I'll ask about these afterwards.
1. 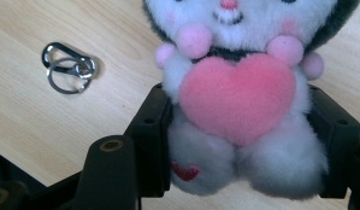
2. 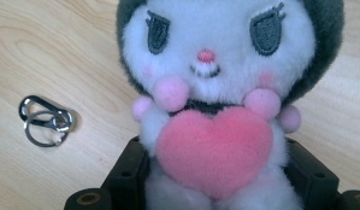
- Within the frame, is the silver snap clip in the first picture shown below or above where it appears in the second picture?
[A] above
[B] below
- [A]
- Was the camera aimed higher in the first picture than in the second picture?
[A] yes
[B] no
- [B]
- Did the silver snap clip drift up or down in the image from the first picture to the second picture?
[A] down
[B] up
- [A]
